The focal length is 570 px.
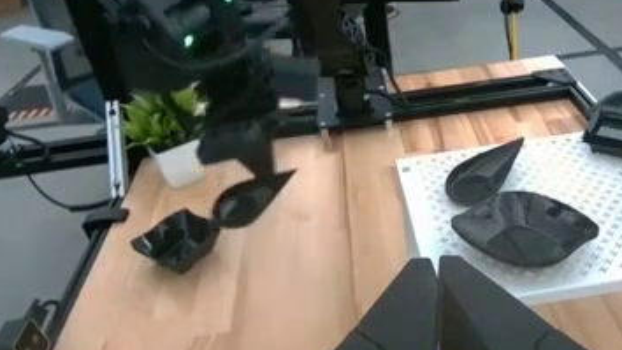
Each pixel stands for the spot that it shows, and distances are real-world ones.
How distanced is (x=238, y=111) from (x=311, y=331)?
0.24 metres

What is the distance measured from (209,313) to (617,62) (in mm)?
2823

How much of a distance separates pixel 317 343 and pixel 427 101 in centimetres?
51.8

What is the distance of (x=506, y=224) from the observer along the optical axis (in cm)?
43.5

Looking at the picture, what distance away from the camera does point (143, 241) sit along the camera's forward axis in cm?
71.3

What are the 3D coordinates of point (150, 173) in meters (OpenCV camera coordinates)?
(-0.246, -0.002, 0.928)

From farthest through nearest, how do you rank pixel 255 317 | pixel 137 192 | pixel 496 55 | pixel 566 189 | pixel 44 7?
pixel 496 55, pixel 44 7, pixel 137 192, pixel 255 317, pixel 566 189

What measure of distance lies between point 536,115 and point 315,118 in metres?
0.36

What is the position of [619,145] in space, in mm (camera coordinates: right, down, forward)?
(299, -29, 520)

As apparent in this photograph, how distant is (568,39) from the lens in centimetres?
309.9

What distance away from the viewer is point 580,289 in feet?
1.33

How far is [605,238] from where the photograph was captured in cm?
44.0

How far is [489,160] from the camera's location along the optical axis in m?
0.52

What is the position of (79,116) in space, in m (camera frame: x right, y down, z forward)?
(-0.775, -0.197, 2.056)

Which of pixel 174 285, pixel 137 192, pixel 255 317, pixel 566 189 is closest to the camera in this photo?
pixel 566 189

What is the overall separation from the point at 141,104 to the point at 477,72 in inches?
23.11

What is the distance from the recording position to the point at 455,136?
87.0cm

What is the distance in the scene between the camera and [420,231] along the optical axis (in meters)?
0.49

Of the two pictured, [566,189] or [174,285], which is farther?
[174,285]

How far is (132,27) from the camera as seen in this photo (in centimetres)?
44.3

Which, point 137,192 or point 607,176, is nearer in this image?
point 607,176

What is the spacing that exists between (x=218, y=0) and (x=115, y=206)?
462 millimetres

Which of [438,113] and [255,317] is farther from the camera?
[438,113]
